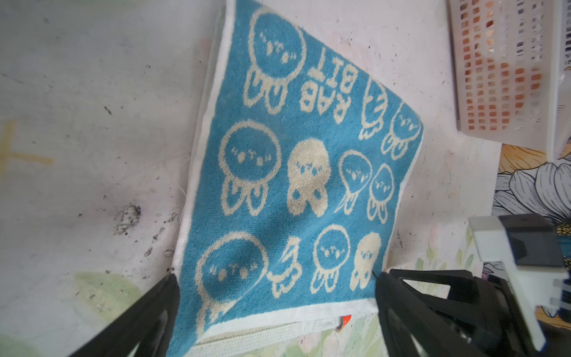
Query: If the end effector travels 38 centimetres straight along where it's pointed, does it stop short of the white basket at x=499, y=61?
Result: no
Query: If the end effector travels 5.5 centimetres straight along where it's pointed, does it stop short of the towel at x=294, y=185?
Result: yes
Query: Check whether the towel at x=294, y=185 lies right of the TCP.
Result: yes
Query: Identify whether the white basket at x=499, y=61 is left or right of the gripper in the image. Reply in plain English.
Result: In this image, the white basket at x=499, y=61 sits on the gripper's right.
